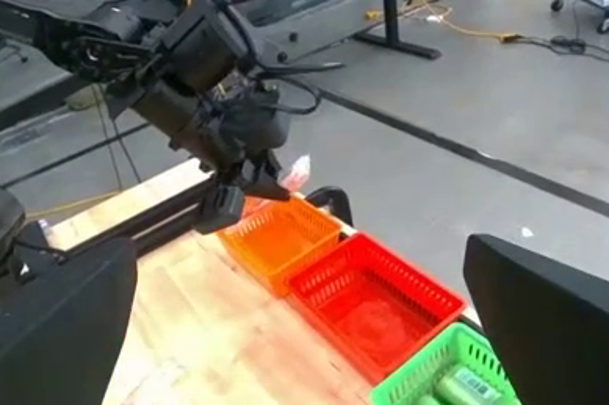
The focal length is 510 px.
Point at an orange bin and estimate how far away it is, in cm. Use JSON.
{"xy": [285, 236], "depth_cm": 67.2}
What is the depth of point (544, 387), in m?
0.082
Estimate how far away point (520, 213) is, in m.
1.847
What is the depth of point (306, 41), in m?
3.705
